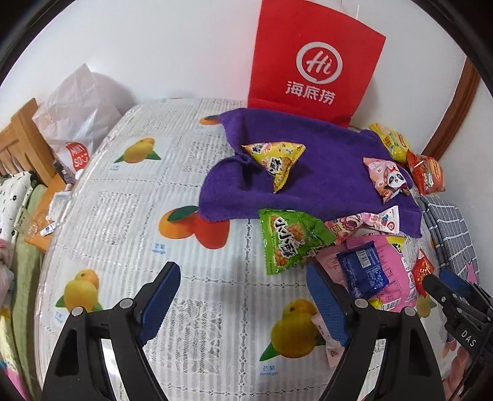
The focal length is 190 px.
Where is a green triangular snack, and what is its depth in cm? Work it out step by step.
Location: (290, 244)
Edges: (263, 242), (333, 233)
Span in pixels = √((333 - 263)² + (242 - 233)²) = 71 px
Physical span ≈ 7.3 cm
Depth = focal length · physical span / span in pixels = 190 · 7.3 / 71 = 19.5 cm
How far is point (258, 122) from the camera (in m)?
0.31
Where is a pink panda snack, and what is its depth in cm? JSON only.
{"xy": [388, 179], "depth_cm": 25.5}
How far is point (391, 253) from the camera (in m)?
0.18
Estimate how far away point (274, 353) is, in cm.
14.6
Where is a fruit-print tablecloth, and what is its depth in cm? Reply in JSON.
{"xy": [154, 216], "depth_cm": 21.3}
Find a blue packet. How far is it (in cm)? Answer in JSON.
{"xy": [362, 273], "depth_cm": 16.7}
